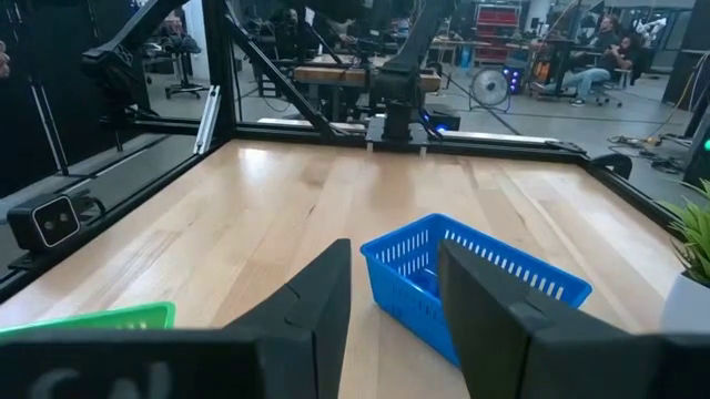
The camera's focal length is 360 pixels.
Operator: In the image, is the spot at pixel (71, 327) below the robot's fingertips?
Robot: Yes.
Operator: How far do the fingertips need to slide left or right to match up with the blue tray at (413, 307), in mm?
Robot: Right 35 mm.
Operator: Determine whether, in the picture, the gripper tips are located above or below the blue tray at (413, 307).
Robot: Above.
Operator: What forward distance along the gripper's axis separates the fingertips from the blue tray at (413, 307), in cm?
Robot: Around 13.3 cm.
